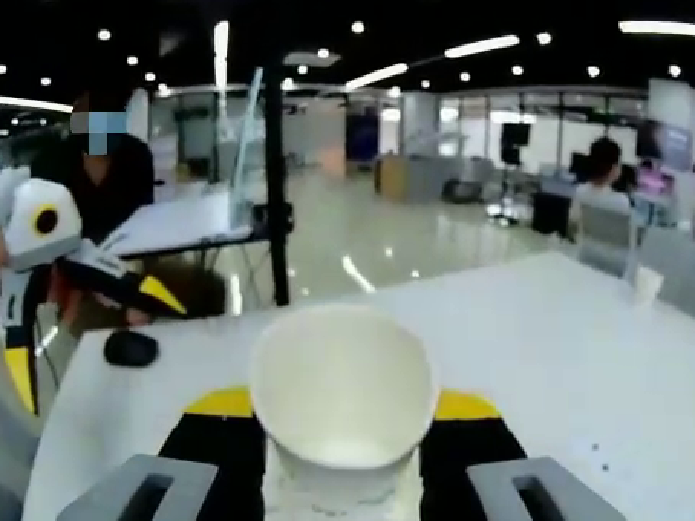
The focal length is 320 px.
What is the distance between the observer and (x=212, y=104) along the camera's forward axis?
18.016 feet

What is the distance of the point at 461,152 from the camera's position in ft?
18.414

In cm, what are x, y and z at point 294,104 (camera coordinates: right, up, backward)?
(-100.1, 297.3, -566.6)

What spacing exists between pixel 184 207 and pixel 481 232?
13.658 ft

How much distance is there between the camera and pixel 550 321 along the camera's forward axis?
51.4cm

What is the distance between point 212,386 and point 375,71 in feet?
20.554

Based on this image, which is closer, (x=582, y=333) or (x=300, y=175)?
(x=582, y=333)

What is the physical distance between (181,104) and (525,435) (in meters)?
6.919

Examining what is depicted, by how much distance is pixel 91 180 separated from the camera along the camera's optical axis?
2.477 feet

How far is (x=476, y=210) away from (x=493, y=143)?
1.478 meters

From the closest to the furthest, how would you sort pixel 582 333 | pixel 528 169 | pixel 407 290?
pixel 582 333 < pixel 407 290 < pixel 528 169

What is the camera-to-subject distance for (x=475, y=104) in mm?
5281

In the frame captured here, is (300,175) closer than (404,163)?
No

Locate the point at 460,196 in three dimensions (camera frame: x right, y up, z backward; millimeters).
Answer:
(2058, 1143, -5607)

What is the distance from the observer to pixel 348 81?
5531 mm

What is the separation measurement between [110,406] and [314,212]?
15.118ft

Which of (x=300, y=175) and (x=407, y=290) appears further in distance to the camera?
(x=300, y=175)

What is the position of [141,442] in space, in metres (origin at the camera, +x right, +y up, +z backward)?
(-0.218, -0.199, -0.257)

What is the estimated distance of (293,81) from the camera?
5.482 metres

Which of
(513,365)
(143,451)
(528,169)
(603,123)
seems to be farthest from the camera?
(528,169)

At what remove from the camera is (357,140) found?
5956 millimetres

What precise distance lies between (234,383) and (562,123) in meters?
6.428

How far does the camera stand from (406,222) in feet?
14.561
